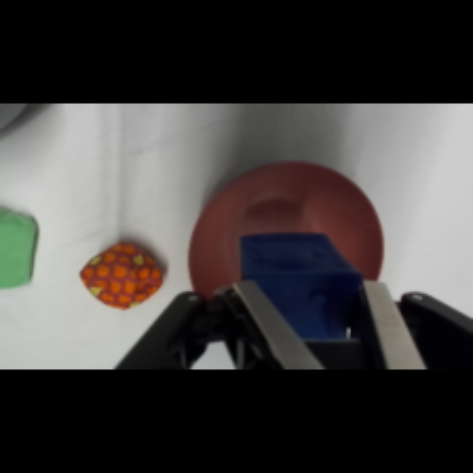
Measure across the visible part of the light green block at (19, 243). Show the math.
Physical size ≈ 7.5 cm
Endpoints: (19, 216), (19, 286)
Apparent size = 286 - 216 = 70 px
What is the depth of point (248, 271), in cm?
12.1
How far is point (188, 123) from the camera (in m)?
0.251
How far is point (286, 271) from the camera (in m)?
0.118
